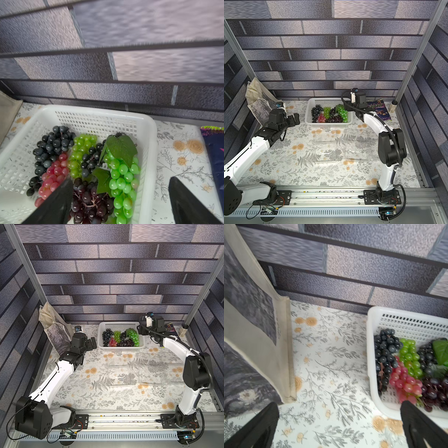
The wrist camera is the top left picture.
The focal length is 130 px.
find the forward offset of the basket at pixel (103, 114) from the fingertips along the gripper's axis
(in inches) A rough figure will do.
9in
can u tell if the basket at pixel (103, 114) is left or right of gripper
left
